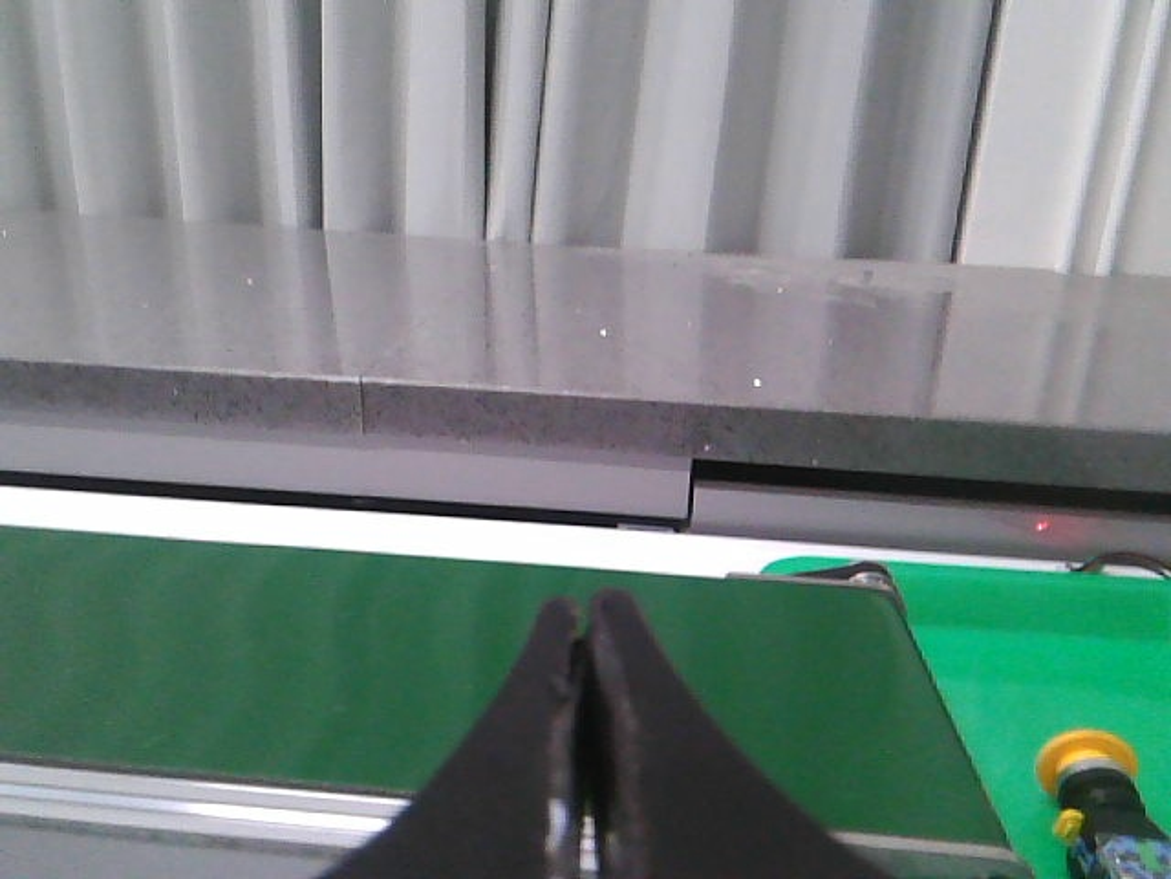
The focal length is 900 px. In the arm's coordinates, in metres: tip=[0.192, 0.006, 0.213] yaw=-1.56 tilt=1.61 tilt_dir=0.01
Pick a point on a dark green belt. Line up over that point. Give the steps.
Dark green belt: at (368, 649)
Spot straight below the gripper: below the picture
Offset right in the picture ≈ -0.088 m
Offset up in the picture ≈ 0.205 m
Picture right, in the arm's axes = (cos(yaw), sin(yaw)) = (cos(-1.56), sin(-1.56)) = (0.011, -1.000)
Picture up, in the arm's axes = (-sin(yaw), cos(yaw)) = (1.000, 0.011)
Move = offset right · picture right + offset up · picture up = -0.088 · (0.011, -1.000) + 0.205 · (1.000, 0.011) = (0.204, 0.090) m
Goal = tip + move = (0.192, 0.006) + (0.204, 0.090) = (0.396, 0.096) m
Length of the move = √(0.204² + 0.090²) = 0.223 m
Already lined up (within 0.02 m)? 0.223 ≥ 0.02, so no
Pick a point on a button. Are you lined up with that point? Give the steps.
Button: at (1069, 824)
Spot straight below the gripper: below the picture
Offset right in the picture ≈ 0.180 m
Offset up in the picture ≈ 0.180 m
Picture right, in the arm's axes = (cos(yaw), sin(yaw)) = (cos(-1.56), sin(-1.56)) = (0.011, -1.000)
Picture up, in the arm's axes = (-sin(yaw), cos(yaw)) = (1.000, 0.011)
Move = offset right · picture right + offset up · picture up = 0.180 · (0.011, -1.000) + 0.180 · (1.000, 0.011) = (0.182, -0.178) m
Goal = tip + move = (0.192, 0.006) + (0.182, -0.178) = (0.374, -0.172) m
Length of the move = √(0.182² + (-0.178)²) = 0.255 m
Lined up (within 0.02 m)? 0.255 ≥ 0.02, so no
